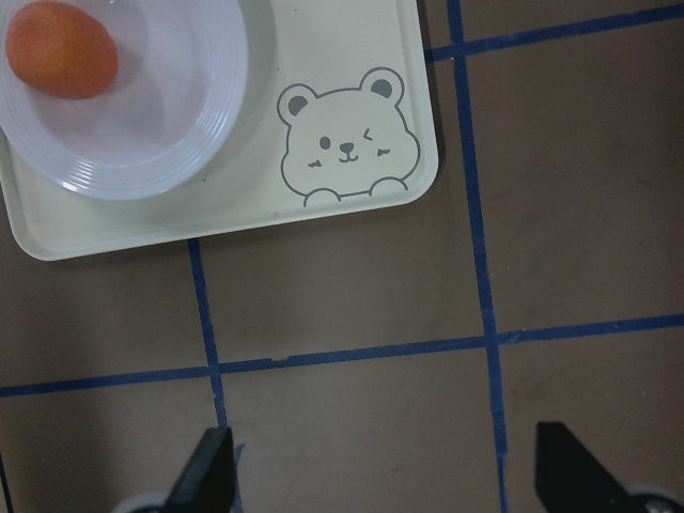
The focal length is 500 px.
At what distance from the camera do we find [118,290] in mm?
453

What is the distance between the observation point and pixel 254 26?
0.41 metres

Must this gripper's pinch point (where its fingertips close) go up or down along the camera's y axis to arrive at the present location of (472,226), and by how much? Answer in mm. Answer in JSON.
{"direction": "up", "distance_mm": 83}

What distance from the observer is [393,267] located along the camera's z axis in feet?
1.38

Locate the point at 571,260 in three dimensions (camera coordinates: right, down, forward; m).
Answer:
(0.183, 0.003, 0.401)

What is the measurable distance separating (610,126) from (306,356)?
31.0cm

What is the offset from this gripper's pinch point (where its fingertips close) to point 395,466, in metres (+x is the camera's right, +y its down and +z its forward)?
(0.034, 0.129, 0.281)

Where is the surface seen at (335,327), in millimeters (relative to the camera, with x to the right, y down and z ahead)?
(-8, 62, 432)

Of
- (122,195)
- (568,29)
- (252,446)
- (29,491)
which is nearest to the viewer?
(568,29)

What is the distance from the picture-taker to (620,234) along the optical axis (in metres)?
0.39

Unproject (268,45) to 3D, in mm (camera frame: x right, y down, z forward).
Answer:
(-62, -174, 409)

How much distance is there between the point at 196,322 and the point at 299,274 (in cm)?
10.5

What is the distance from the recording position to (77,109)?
43.4 centimetres

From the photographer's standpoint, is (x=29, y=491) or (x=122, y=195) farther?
(x=29, y=491)

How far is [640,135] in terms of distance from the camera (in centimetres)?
38.3

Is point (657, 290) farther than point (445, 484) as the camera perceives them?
No

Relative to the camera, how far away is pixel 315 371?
0.44 m

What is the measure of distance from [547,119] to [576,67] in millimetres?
43

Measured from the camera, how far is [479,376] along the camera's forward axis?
423 mm

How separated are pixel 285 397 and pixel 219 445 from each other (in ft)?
1.04

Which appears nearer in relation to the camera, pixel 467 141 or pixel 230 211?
pixel 467 141

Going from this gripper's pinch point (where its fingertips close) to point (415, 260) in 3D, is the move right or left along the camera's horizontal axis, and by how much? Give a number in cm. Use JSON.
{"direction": "right", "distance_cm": 4.8}

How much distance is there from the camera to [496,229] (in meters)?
0.41

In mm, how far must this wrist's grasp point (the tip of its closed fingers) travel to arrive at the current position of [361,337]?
270

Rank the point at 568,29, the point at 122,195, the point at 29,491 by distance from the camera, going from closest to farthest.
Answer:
the point at 568,29 < the point at 122,195 < the point at 29,491

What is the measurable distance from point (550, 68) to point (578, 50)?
2.4 centimetres

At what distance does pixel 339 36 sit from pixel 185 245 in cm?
21.9
